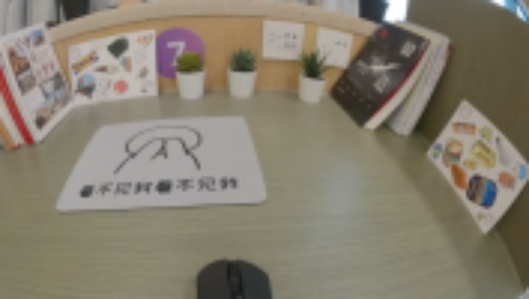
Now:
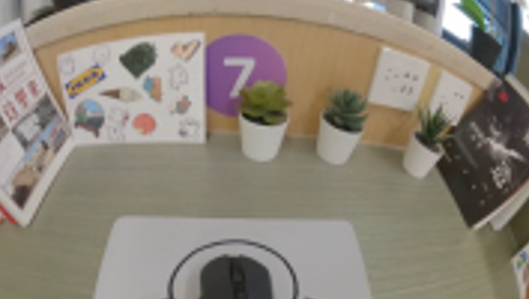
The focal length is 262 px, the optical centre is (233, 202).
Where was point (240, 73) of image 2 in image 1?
[177, 50]
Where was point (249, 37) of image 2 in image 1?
[180, 29]
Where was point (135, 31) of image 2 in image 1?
[117, 30]
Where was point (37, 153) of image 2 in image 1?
[51, 103]
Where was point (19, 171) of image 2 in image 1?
[40, 108]
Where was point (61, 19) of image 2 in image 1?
[71, 25]
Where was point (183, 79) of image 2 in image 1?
[144, 57]
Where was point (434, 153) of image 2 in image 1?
[320, 81]
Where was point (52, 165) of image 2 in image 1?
[59, 113]
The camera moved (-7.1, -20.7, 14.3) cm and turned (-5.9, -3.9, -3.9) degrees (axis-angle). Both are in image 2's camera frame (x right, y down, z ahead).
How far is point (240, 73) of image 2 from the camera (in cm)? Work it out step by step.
Match in image 1: (177, 50)
Lens distortion: too large to triangulate
Depth ≈ 29.5 cm
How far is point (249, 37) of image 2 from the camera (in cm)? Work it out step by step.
Match in image 1: (180, 29)
Lens distortion: too large to triangulate
Depth ≈ 26.0 cm
